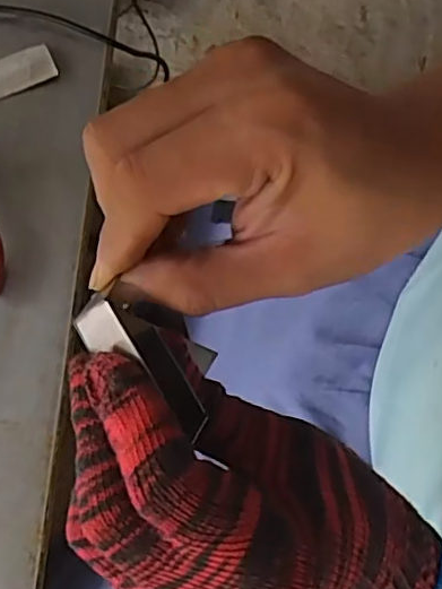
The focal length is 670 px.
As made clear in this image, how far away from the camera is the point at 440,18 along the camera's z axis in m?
1.608

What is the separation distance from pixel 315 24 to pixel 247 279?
149.8 centimetres

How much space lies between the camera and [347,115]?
8.18 inches

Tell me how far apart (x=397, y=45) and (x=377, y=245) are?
1517 mm

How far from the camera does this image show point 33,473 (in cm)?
50.2

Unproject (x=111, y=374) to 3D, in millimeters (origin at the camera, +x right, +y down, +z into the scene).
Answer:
(-36, 26, 213)

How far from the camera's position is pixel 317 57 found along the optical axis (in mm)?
1579

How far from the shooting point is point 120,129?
0.204 meters

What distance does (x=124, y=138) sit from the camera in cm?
20.4

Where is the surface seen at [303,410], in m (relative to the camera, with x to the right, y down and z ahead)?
(0.055, 0.079, 0.460)

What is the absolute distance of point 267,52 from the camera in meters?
0.204

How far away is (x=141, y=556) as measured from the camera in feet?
0.663

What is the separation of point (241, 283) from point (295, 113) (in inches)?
2.36

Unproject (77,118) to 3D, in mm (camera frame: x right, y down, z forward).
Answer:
(-131, -160, 593)

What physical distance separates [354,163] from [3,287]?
39.6cm

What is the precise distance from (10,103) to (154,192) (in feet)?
1.453

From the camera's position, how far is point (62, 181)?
59.3cm

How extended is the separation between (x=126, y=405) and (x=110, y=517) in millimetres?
34
